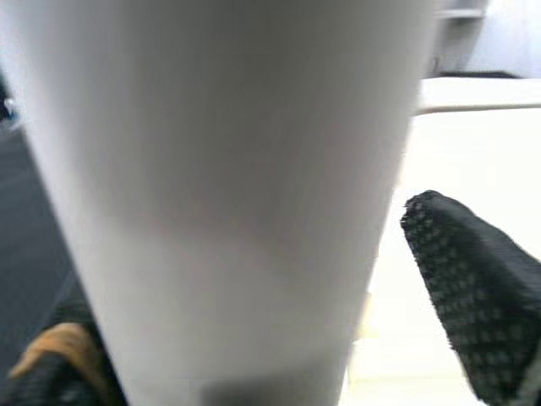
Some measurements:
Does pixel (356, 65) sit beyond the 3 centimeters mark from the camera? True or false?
true
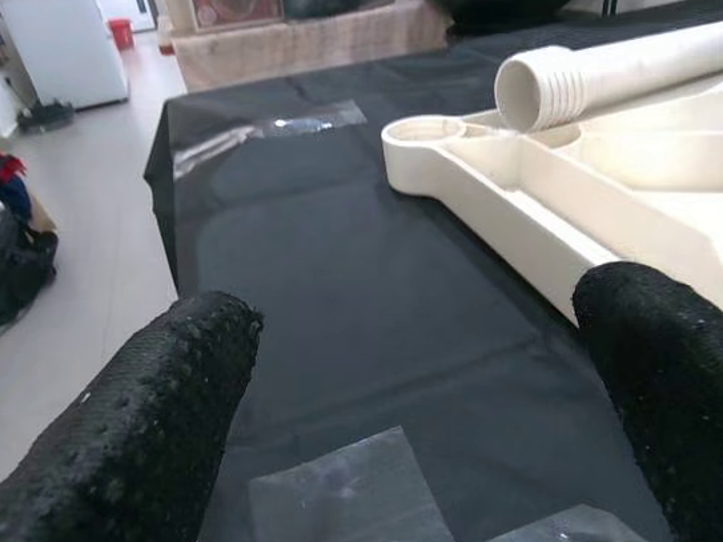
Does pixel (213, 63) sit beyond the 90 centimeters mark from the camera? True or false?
true
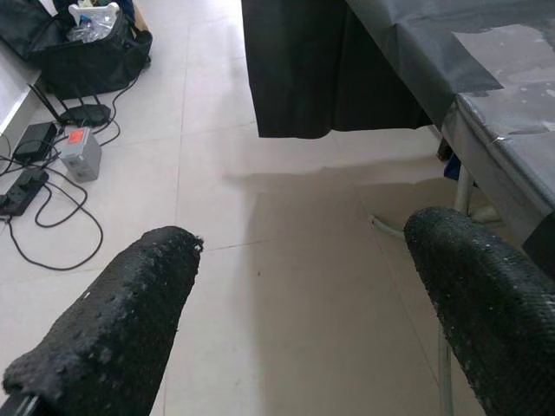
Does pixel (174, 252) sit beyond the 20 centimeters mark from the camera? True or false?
false
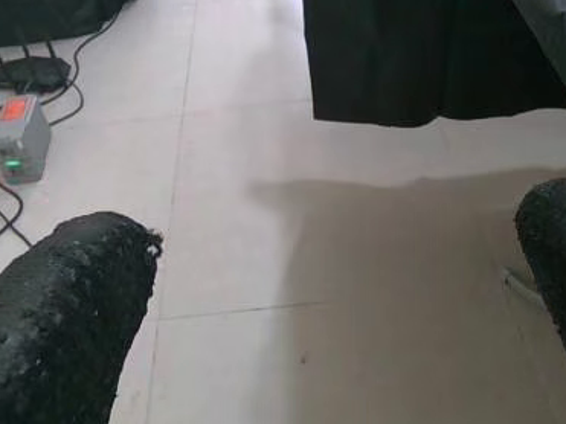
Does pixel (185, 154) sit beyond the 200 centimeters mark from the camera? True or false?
false
